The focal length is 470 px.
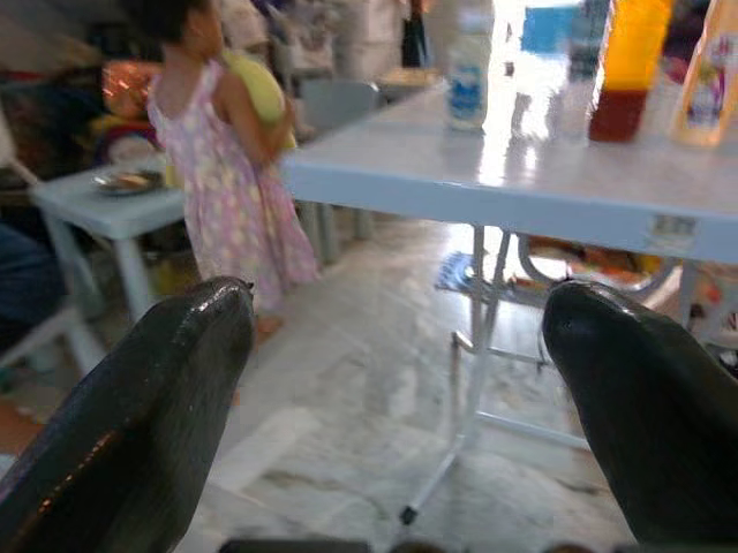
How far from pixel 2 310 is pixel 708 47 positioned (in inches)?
46.83

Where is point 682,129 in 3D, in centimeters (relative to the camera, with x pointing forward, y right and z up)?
(55.8, 37.7, 17.8)

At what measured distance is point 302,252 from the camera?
1132 millimetres

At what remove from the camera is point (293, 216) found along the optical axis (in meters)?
1.09

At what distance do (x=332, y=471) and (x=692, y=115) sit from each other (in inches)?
35.72

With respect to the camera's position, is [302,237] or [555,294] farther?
[302,237]

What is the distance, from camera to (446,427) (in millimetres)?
1119

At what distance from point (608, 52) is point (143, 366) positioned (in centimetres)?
62.7

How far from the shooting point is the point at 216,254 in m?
1.04

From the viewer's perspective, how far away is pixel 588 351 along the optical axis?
0.09m

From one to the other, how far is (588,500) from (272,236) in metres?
0.88

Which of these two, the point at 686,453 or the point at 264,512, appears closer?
the point at 686,453

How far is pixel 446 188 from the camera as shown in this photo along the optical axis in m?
0.49

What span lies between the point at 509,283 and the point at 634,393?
89.9cm

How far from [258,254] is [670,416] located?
3.380 ft

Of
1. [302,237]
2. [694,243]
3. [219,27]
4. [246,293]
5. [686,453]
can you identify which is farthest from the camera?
[302,237]

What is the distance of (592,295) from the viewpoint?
0.290 feet

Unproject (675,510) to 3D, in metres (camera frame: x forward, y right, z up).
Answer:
(0.066, 0.044, -0.034)

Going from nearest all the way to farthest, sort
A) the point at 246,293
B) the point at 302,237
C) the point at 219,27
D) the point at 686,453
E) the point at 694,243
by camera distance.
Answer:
the point at 686,453 → the point at 246,293 → the point at 694,243 → the point at 219,27 → the point at 302,237

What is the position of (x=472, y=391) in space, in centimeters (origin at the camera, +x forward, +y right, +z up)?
(100.2, 21.8, -24.7)

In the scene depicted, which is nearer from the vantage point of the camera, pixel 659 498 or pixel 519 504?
pixel 659 498

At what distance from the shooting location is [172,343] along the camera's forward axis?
0.07 metres

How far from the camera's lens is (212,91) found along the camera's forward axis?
35.38 inches
